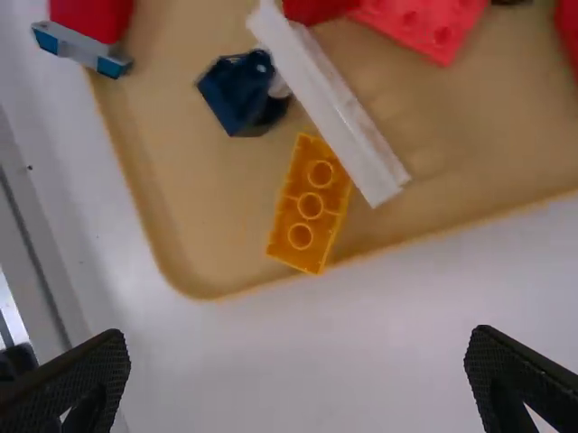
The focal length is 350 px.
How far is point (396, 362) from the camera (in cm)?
19.5
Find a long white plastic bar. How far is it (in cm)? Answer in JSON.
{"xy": [333, 109], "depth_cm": 14.5}
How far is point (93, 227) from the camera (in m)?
0.24
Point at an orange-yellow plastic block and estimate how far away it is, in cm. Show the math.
Location: (311, 202)
Endpoints: (280, 194), (345, 213)
Span in pixels = √((345 - 280)² + (213 - 194)²) = 68 px
True span ≈ 3.3 cm
Depth = focal length · true span / span in pixels = 350 · 3.3 / 68 = 17.0 cm
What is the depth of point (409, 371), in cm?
19.4
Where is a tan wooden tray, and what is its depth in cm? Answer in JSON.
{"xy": [171, 262], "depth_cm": 22.1}
